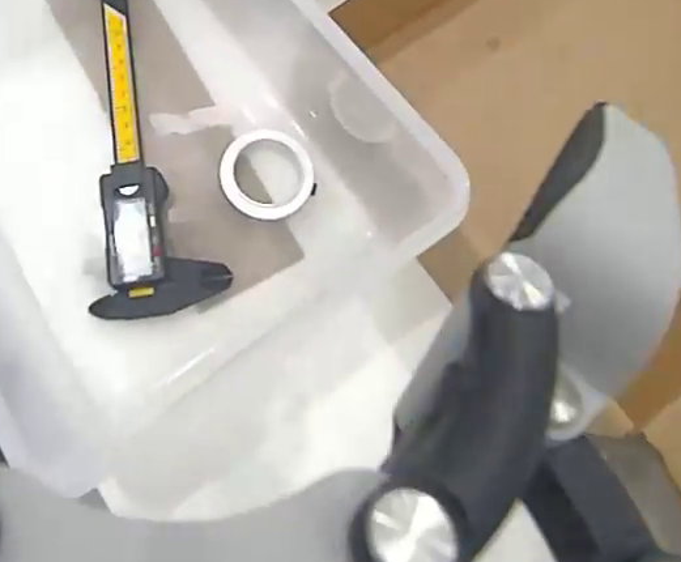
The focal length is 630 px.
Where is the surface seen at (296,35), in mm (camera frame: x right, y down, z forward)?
(-17, -111, 281)

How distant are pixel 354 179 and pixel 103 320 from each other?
0.15 m

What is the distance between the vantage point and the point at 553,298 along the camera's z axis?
9.0cm

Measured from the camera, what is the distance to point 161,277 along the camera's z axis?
309 millimetres

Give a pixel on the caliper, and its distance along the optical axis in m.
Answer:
(127, 132), 0.322 m

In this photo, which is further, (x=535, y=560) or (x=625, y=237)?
(x=535, y=560)

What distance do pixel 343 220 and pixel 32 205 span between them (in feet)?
0.56

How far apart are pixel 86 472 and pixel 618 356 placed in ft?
0.59

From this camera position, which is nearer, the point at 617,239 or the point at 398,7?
the point at 617,239

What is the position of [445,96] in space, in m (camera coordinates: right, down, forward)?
(0.061, -0.103, 0.364)

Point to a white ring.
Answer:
(265, 174)

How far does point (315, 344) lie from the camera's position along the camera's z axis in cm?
33.6

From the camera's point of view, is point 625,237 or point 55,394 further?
point 55,394

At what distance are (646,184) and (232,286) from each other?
0.827 ft

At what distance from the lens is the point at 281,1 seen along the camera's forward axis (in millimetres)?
267

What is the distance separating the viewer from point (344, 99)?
0.28 m

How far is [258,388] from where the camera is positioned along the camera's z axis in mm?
329

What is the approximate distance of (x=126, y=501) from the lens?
0.31 metres

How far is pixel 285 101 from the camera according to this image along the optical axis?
1.128 ft
